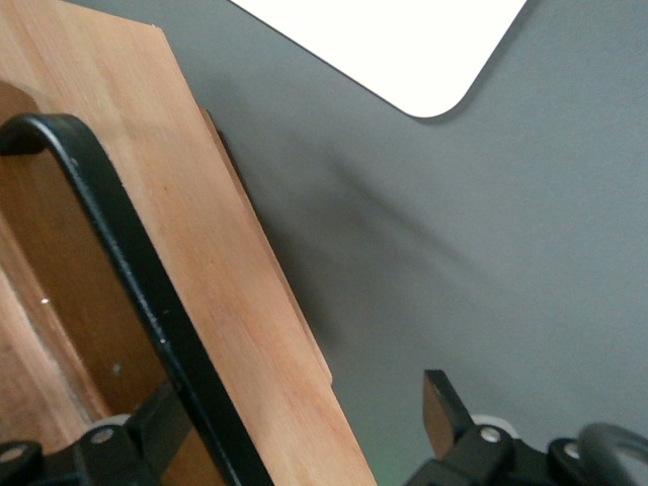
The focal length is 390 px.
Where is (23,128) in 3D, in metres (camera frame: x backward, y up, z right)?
(-0.112, 0.033, -0.088)

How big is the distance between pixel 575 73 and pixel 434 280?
0.648 feet

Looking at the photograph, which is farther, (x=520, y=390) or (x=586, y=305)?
(x=520, y=390)

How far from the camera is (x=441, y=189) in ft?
1.115

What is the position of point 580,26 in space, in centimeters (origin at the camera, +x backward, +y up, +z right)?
(-27.0, 15.1, 17.6)

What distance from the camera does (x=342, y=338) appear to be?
16.96 inches

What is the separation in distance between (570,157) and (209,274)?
278 mm

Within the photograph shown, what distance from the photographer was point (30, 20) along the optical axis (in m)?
0.138

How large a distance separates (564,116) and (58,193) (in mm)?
321

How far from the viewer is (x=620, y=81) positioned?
270 millimetres

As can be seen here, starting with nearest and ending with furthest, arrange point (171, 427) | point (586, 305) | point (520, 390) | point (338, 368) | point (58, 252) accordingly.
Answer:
1. point (171, 427)
2. point (58, 252)
3. point (586, 305)
4. point (520, 390)
5. point (338, 368)

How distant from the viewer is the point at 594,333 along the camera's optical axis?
325mm

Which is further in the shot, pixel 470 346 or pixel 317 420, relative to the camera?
pixel 470 346

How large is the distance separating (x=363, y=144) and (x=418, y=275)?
134mm

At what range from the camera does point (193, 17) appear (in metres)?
0.386

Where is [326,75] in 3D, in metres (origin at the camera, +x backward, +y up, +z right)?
(-0.350, 0.151, -0.002)

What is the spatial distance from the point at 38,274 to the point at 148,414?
75mm

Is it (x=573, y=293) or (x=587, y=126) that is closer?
(x=587, y=126)

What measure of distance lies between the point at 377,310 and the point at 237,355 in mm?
245

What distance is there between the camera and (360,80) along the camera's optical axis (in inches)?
13.19

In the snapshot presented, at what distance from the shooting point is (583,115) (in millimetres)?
284

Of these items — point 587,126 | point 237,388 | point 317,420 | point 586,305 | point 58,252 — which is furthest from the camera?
point 586,305

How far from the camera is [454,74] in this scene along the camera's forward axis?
1.003 feet
